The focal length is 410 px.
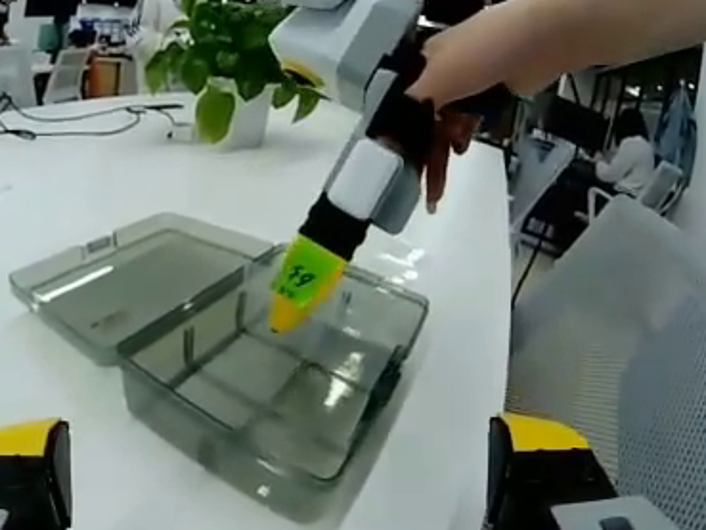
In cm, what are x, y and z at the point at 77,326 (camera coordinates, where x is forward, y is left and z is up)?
(18.3, 14.9, -3.6)

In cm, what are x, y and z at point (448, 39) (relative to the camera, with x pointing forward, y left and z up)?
(18.5, -5.5, 11.6)

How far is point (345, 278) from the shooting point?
0.280m

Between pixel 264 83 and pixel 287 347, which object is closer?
pixel 287 347

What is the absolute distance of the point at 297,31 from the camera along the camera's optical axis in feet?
0.591

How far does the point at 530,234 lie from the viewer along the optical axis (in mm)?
2854

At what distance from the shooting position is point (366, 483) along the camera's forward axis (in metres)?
0.185

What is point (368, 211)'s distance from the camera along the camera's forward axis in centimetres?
18.8

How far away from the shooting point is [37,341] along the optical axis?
192 millimetres

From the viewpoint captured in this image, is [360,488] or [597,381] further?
[597,381]

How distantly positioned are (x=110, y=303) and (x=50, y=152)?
47.4cm

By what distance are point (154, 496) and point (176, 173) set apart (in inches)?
18.22

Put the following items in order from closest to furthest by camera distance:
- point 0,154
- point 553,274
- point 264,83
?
point 553,274
point 0,154
point 264,83

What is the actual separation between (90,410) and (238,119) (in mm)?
594

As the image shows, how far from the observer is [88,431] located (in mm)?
158

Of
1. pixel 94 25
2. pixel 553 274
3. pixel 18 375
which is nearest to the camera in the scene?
pixel 18 375

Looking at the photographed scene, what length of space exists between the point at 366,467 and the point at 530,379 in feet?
0.583

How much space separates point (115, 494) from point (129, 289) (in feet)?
0.442

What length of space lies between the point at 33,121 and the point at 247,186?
595mm

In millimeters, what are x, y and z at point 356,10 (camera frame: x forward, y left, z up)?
(170, -7, 123)

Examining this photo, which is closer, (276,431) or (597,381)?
(276,431)

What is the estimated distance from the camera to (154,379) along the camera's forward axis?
0.151 m

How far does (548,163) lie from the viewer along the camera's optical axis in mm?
1322
